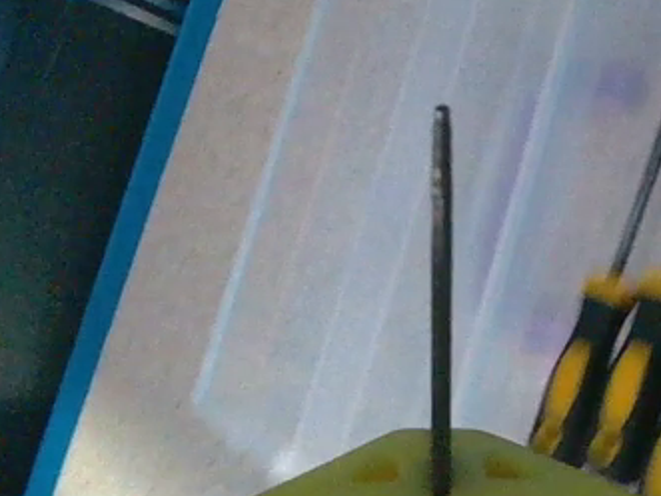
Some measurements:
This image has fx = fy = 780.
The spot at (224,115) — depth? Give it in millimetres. 588 mm
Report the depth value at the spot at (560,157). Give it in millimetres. 348 mm
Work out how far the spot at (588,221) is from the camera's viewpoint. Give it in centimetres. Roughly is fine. 33 cm
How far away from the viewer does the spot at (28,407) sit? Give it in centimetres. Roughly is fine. 71 cm
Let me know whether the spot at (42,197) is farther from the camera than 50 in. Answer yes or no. No
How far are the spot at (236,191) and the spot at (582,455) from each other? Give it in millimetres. 374 mm
